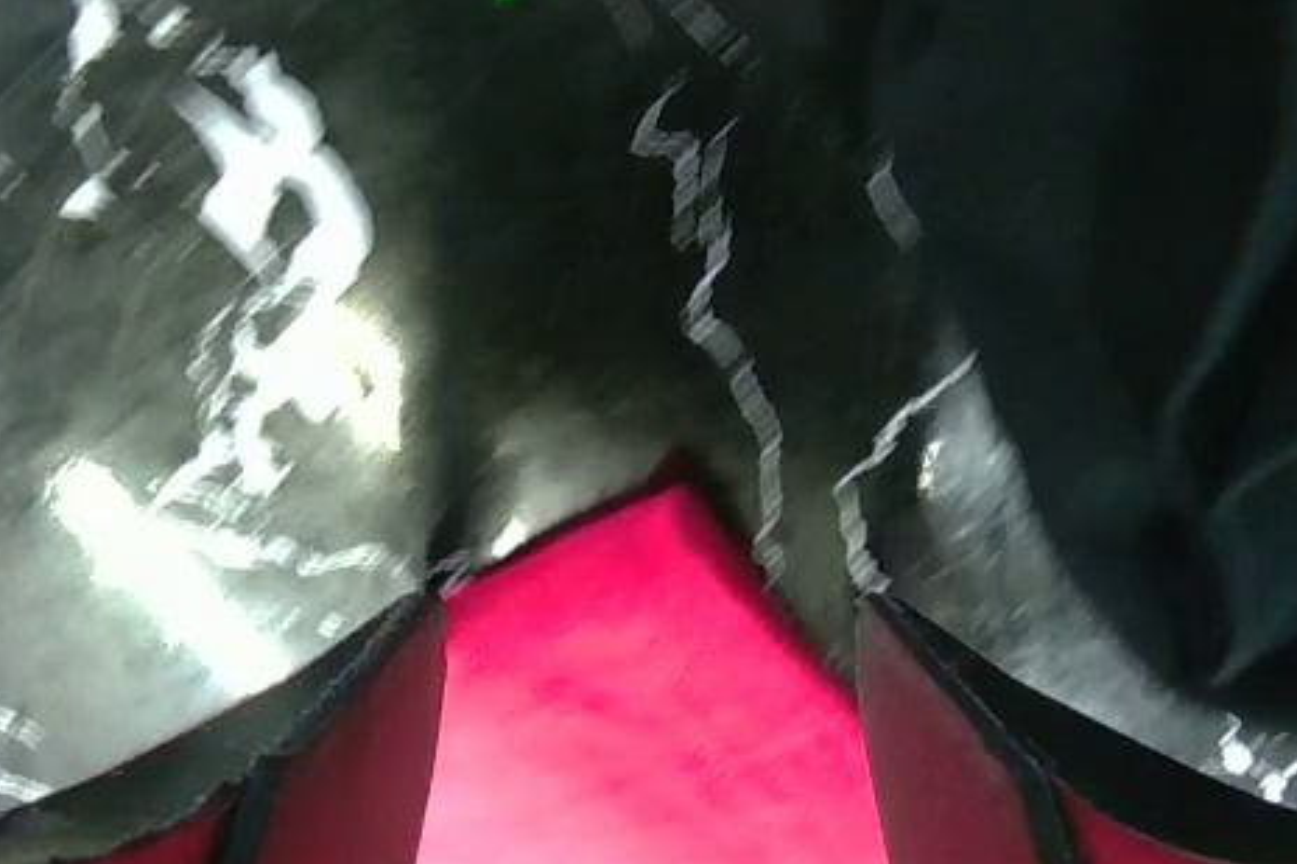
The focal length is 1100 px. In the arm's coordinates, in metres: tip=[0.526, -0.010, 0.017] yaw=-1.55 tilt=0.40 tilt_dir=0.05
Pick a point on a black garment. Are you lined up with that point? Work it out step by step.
Black garment: pixel (1211, 51)
Spot straight below the gripper: (647, 610)
Offset right in the image ≈ 0.048 m
Offset up in the image ≈ 0.075 m
Image right, in the arm's axes = (cos(yaw), sin(yaw)) = (cos(-1.55), sin(-1.55)) = (0.021, -1.000)
Image up, in the arm's axes = (-sin(yaw), cos(yaw)) = (1.000, 0.021)
Move = offset right × image right + offset up × image up = 0.048 × (0.021, -1.000) + 0.075 × (1.000, 0.021) = (0.076, -0.046) m
Target = tip + move = (0.526, -0.010) + (0.076, -0.046) = (0.602, -0.056) m
Distance to move = √(0.076² + (-0.046)²) = 0.089 m
Lined up (within 0.02 m)? 0.089 ≥ 0.02, so no
